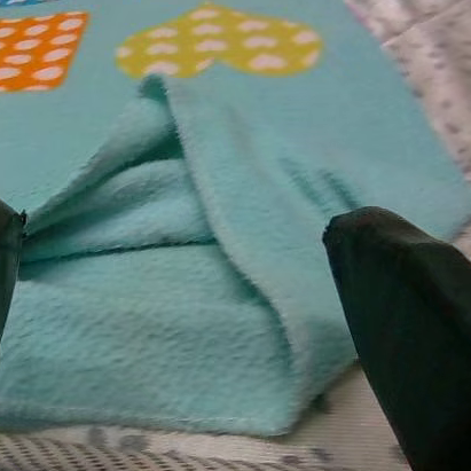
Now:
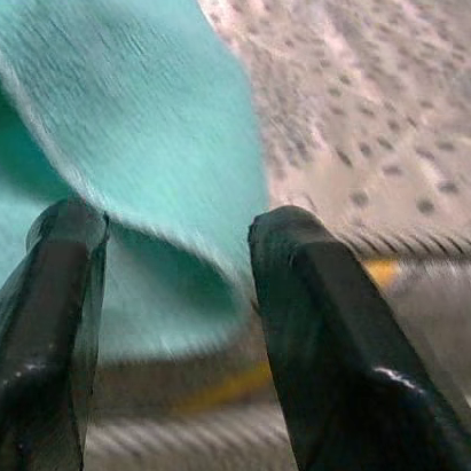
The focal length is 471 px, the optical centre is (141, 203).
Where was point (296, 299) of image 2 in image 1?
on the gripper
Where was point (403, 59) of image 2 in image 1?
out of view
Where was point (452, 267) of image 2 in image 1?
out of view
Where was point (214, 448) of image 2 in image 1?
out of view
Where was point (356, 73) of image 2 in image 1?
out of view
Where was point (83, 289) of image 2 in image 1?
on the gripper
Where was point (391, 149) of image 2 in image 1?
out of view
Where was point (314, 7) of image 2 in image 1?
out of view
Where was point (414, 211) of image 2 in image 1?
out of view
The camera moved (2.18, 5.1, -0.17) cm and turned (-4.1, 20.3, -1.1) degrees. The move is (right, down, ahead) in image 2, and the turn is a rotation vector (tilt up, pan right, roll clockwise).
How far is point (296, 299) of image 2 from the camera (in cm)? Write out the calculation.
In image 1: it moves with the camera, so can't triangulate
Depth by eye: about 7.3 cm
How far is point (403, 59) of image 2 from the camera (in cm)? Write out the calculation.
In image 1: out of view, so can't triangulate
Depth by eye: about 25.0 cm
